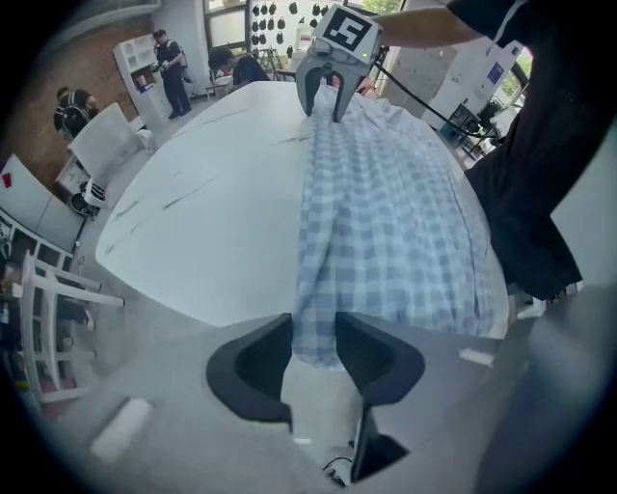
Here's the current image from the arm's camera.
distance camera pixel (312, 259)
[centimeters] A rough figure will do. 13 cm
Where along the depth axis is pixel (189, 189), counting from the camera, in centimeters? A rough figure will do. 14 cm
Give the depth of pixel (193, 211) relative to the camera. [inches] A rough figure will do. 5 in
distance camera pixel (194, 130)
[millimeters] 193 mm
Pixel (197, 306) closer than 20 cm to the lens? yes
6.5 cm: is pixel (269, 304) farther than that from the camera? yes
